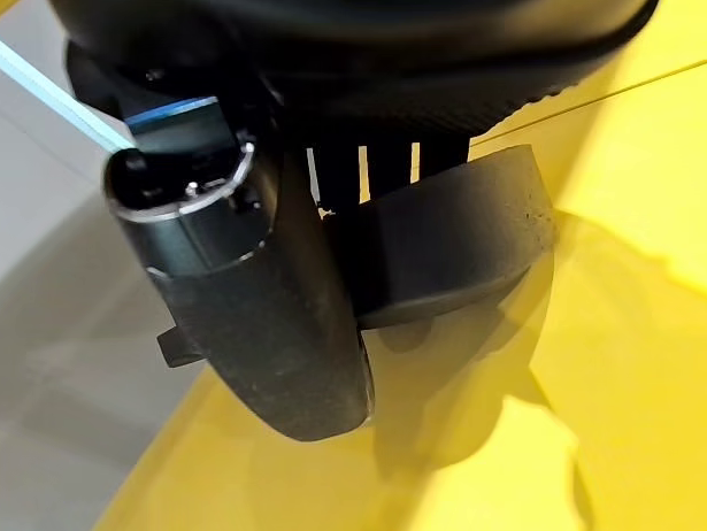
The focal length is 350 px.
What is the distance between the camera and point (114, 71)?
48mm

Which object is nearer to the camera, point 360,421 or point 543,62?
point 543,62

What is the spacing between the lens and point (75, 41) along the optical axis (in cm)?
4.6

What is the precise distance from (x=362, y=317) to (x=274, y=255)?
0.040 meters

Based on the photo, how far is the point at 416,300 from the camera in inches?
3.43

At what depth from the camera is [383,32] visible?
0.046m

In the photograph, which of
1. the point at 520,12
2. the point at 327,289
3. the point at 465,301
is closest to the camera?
the point at 520,12

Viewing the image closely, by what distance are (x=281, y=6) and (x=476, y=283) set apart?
71 mm

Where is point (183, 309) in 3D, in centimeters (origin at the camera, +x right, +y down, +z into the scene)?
(-2.8, 0.7, 5.6)

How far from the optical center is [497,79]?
0.053 meters

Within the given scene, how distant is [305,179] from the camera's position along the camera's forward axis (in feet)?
0.229

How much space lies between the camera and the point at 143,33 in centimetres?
4.3

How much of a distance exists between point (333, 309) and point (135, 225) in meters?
0.036

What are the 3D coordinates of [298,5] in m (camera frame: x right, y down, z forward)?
(-0.007, -0.032, 0.043)

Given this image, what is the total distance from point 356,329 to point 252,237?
3.7cm

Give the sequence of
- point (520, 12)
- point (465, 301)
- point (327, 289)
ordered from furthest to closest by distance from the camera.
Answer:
1. point (465, 301)
2. point (327, 289)
3. point (520, 12)

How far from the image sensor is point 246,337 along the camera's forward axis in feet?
0.197

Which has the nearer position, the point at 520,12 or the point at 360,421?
the point at 520,12

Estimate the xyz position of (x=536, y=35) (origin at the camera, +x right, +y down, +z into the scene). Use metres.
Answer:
(0.024, -0.030, 0.046)

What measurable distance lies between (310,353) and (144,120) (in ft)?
0.154

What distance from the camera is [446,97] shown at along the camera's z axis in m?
0.057

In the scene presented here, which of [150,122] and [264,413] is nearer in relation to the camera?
[150,122]

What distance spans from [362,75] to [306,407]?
0.217ft
